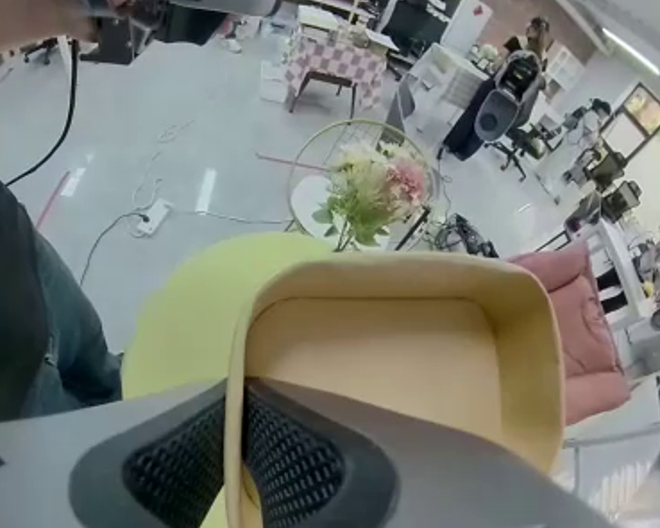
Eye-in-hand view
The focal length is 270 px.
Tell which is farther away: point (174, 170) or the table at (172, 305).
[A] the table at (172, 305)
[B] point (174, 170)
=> [B] point (174, 170)
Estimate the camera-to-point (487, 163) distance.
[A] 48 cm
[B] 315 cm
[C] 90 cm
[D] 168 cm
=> [B] 315 cm
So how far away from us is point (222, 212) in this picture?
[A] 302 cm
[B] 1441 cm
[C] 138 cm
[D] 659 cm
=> [C] 138 cm
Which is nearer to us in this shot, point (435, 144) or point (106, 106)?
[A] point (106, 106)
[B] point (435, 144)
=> [A] point (106, 106)
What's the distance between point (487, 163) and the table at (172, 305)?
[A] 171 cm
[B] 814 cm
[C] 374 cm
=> [C] 374 cm
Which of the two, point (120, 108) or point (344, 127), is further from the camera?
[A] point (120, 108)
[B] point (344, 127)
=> [B] point (344, 127)
